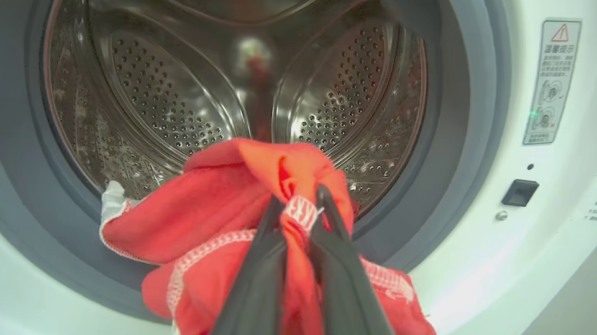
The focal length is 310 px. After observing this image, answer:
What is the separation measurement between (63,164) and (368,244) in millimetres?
256

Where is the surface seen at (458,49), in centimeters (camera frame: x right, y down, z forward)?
(9.0, -6.6, 16.3)

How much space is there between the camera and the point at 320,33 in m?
0.447

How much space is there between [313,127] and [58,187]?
37.5 cm

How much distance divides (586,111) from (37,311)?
40.9cm

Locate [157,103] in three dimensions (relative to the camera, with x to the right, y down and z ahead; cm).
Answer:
(-23.1, -10.5, 48.4)

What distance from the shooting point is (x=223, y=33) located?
45.0 centimetres

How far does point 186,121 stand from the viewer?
511 millimetres

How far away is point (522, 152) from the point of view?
0.661 ft

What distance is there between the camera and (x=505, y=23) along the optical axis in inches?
5.87

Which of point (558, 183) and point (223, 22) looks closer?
point (558, 183)

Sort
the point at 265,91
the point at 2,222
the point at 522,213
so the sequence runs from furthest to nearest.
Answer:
the point at 265,91, the point at 522,213, the point at 2,222

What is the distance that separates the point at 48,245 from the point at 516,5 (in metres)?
0.313

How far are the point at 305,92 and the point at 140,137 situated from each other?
28.4 centimetres

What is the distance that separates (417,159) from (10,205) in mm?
277

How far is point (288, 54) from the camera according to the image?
472mm

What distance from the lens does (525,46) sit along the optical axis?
0.524 feet

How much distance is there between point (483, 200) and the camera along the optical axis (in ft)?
0.730

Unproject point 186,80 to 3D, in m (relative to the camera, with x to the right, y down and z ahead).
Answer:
(-0.182, -0.141, 0.479)

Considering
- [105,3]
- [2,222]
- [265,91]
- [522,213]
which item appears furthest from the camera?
[265,91]

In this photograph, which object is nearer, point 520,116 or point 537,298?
point 520,116

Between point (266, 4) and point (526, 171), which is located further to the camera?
point (266, 4)

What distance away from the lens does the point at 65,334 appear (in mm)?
241
